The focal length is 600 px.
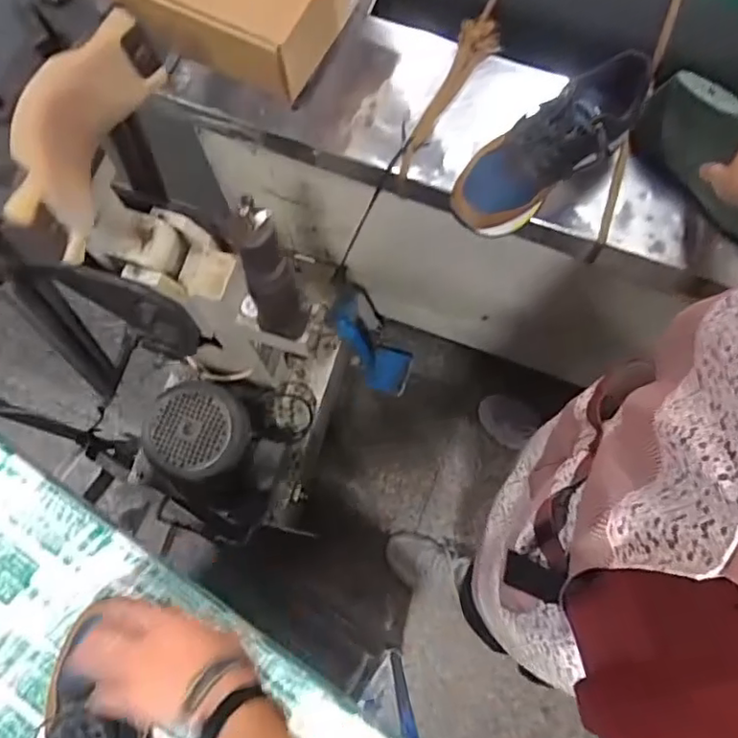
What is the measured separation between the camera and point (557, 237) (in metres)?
0.80

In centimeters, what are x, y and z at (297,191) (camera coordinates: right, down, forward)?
(-13.1, -32.6, 110.6)

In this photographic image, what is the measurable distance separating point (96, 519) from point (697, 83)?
0.90m

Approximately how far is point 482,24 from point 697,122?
31.7cm

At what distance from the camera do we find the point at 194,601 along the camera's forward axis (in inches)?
26.86

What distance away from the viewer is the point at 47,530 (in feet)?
2.32

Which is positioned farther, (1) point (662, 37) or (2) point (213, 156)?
(2) point (213, 156)

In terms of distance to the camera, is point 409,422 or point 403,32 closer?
point 403,32

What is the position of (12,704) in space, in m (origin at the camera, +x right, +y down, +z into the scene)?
(-0.389, 0.367, 0.660)

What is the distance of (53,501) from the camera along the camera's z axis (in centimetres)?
71.6

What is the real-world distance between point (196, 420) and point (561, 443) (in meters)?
0.59

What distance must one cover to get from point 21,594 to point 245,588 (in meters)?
0.64

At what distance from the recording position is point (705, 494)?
0.901ft

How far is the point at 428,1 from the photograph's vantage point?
0.98 metres

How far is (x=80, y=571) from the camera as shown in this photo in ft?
2.29

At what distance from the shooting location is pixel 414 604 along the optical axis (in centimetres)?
140.5

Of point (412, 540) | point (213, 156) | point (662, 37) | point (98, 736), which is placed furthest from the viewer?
point (412, 540)

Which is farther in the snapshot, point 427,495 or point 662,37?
point 427,495

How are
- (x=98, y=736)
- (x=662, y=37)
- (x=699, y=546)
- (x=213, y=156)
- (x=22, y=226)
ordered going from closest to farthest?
(x=699, y=546), (x=22, y=226), (x=98, y=736), (x=662, y=37), (x=213, y=156)

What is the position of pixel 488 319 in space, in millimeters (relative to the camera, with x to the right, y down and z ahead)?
(254, -105, 1285)

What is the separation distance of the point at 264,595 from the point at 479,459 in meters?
0.59

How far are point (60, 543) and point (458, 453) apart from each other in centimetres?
96.4

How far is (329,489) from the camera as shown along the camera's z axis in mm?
1437
